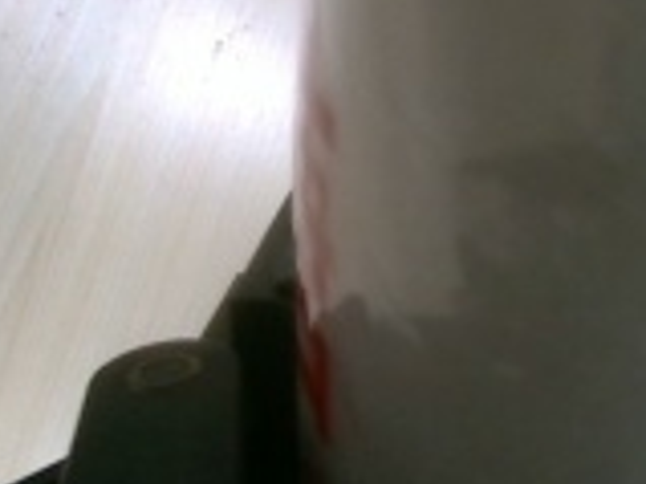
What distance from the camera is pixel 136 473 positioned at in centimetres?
6.8

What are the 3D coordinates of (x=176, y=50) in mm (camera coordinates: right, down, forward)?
(-51, -69, 327)

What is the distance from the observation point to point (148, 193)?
1.136 ft

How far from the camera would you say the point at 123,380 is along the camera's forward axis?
0.079m

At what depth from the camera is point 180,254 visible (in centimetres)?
39.6

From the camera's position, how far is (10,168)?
0.261m

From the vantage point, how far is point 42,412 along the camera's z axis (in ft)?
1.076

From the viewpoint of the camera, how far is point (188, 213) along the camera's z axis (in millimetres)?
387

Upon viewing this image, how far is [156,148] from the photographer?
340 millimetres

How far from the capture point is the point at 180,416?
7.4 centimetres
